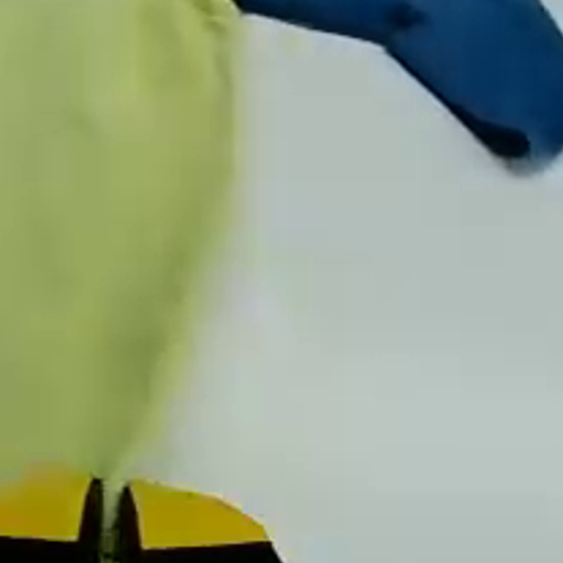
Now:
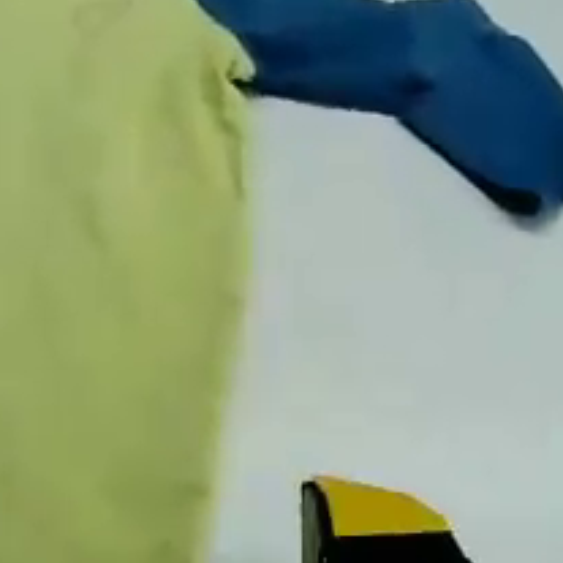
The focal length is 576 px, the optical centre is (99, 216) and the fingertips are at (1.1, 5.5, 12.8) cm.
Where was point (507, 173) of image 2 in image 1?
[495, 111]
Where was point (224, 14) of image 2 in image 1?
out of view
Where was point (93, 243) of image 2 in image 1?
[76, 158]
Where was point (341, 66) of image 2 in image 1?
out of view
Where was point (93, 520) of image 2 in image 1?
[66, 435]
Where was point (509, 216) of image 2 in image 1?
[498, 156]
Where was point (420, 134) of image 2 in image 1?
[408, 66]
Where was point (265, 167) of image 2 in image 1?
[253, 86]
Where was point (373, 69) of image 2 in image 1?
out of view
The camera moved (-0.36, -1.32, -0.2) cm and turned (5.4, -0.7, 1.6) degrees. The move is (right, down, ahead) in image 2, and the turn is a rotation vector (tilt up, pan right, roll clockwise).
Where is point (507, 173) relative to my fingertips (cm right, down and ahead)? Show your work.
Same point in image 1: (495, 111)
Lens distortion: too large to triangulate
Depth ≈ 21.4 cm
Right of the camera ≈ 18.6 cm
Down from the camera ≈ -2.0 cm
Offset = (right, down, depth) - fingertips = (18.6, -2.0, 21.4) - (1.1, 5.5, 12.8) = (17.5, -7.5, 8.6) cm
Between the fingers? no
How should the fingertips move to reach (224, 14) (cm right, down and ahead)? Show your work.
Same point in image 1: out of view, so can't triangulate
Depth ≈ 30.4 cm
Right of the camera ≈ 7.0 cm
Down from the camera ≈ -11.3 cm
Offset = (right, down, depth) - fingertips = (7.0, -11.3, 30.4) - (1.1, 5.5, 12.8) = (5.9, -16.8, 17.6) cm
Between the fingers? no
